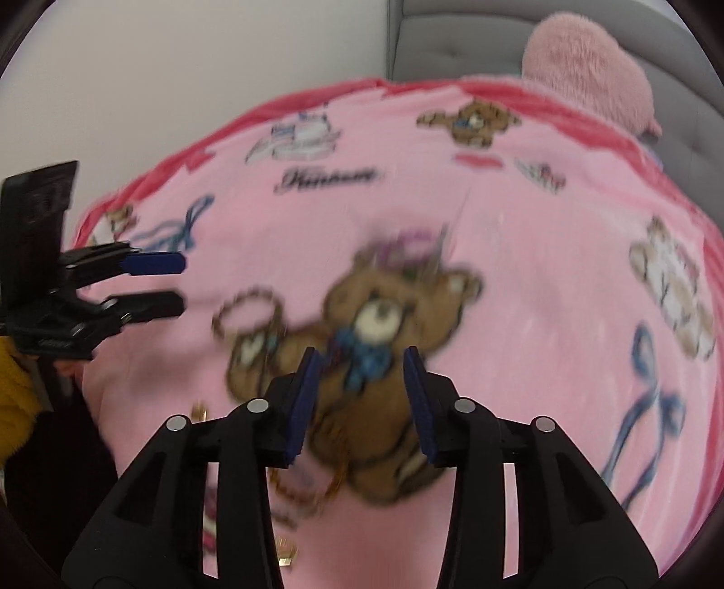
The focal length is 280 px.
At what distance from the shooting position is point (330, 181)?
383 mm

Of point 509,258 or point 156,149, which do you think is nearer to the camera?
point 509,258

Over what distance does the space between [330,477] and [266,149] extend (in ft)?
1.751

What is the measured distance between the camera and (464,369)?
19.3 centimetres

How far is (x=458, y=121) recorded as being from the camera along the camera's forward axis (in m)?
0.496

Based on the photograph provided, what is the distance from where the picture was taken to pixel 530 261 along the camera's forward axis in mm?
250

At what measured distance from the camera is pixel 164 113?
57.8 cm

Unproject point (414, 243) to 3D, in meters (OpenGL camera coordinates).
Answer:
(0.058, 0.045, -0.292)

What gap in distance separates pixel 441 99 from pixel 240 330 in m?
0.631

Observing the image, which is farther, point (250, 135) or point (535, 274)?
point (250, 135)

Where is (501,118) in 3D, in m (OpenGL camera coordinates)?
(0.303, 0.359, -0.462)

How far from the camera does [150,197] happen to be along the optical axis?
47.9cm

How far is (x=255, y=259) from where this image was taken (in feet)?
1.003

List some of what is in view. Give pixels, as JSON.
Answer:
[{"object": "fluffy pink cushion", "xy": [588, 68]}]

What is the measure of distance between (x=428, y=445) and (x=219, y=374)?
0.680 ft

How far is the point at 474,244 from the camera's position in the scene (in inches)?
10.96

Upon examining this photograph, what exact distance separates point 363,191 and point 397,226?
0.084m

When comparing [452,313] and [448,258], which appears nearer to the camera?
[452,313]
